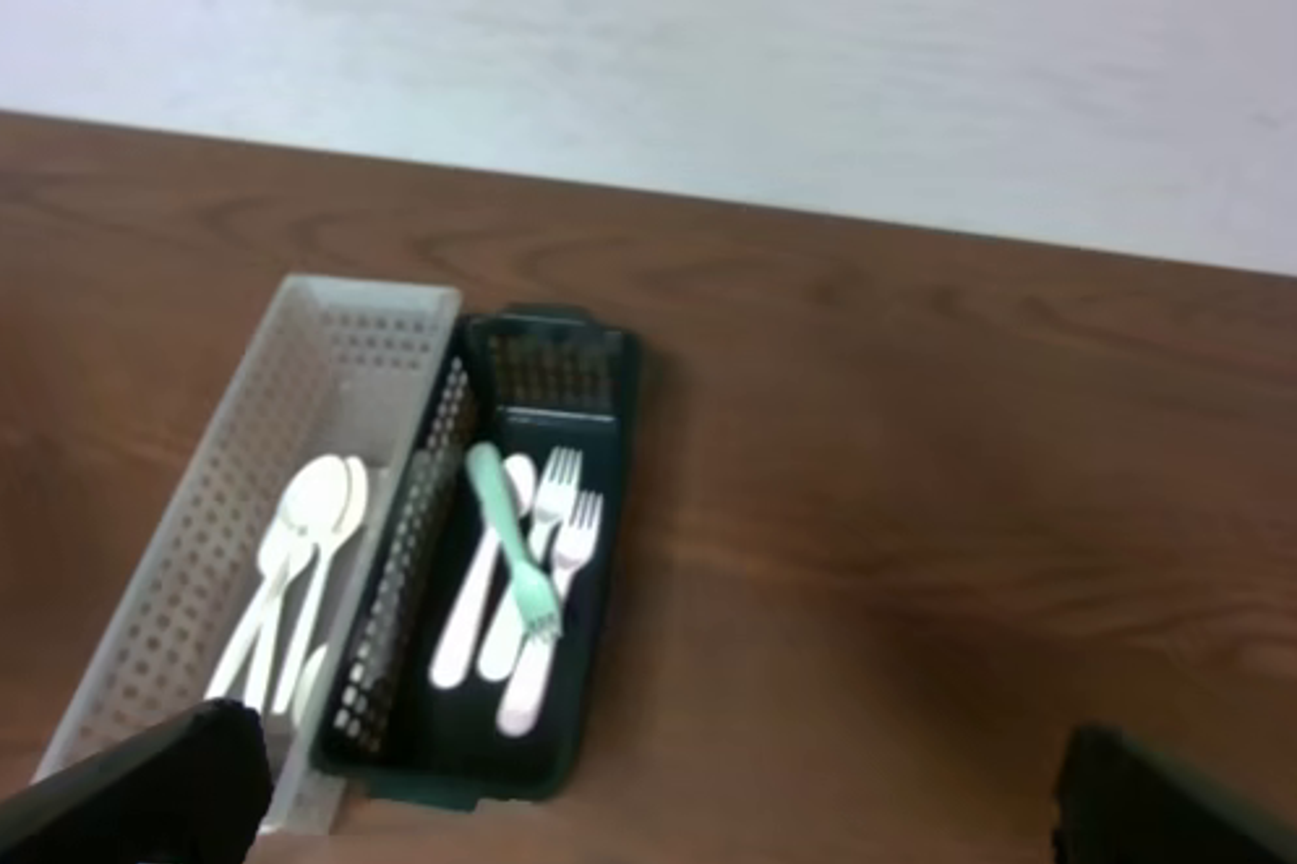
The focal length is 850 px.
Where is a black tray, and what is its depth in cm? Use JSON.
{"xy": [538, 379], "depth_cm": 58.2}
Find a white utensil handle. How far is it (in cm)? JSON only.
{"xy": [457, 643], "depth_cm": 51.6}
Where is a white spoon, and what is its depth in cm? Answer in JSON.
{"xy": [330, 536], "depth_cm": 54.4}
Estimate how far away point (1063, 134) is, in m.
0.615
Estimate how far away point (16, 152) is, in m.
0.786
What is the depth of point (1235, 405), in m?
0.611
